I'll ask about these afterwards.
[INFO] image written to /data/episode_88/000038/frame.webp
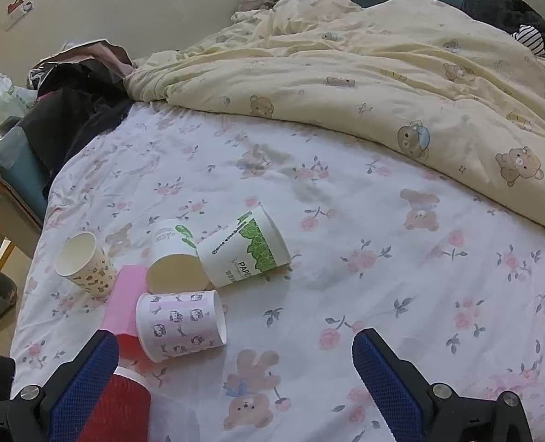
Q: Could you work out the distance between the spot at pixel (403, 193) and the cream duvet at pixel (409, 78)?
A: 27.2 centimeters
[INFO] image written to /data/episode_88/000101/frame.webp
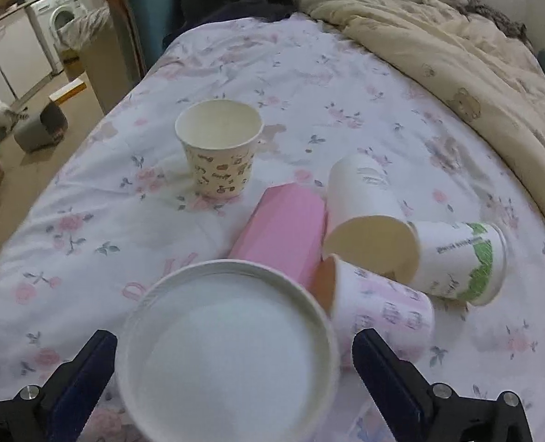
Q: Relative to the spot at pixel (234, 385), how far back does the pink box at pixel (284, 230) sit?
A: 11.7 centimeters
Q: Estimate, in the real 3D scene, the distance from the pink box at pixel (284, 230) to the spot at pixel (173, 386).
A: 12.9 centimeters
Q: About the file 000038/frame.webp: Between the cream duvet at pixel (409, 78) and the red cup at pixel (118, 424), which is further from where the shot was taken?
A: the cream duvet
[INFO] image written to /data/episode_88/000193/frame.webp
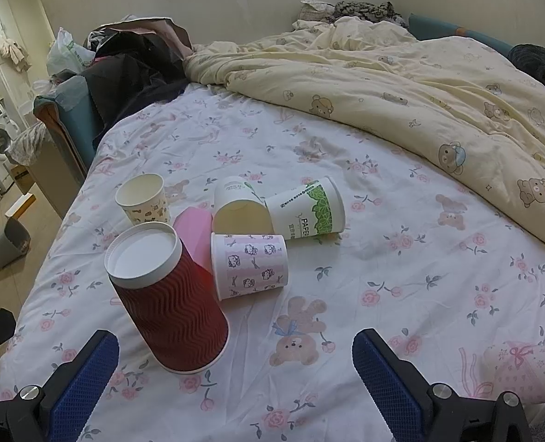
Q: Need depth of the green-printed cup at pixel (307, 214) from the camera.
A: 31.5 centimeters
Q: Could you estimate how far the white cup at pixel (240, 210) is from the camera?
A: 31.4 centimeters
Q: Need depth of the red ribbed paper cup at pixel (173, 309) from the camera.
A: 19.0 centimeters
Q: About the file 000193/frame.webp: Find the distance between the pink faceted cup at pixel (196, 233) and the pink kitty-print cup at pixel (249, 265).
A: 7.9 centimeters
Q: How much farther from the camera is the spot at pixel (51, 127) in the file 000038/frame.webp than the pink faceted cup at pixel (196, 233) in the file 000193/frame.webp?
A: 32.4 centimeters
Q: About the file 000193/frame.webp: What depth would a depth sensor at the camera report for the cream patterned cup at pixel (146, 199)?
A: 34.0 centimeters
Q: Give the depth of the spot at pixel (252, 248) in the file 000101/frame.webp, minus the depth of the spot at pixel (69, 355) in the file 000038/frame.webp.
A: -9.8 centimeters
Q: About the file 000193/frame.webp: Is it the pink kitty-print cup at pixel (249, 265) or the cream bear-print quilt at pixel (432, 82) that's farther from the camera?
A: the cream bear-print quilt
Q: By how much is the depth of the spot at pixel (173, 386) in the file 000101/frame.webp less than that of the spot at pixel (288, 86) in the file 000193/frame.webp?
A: 55.3 centimeters
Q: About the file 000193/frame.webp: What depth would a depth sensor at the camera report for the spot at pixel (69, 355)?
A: 22.9 centimeters
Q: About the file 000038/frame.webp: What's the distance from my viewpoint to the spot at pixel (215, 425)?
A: 19.8 centimeters
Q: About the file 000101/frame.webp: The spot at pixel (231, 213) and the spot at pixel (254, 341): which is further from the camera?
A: the spot at pixel (231, 213)
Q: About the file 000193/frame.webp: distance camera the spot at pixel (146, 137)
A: 61.0 centimeters
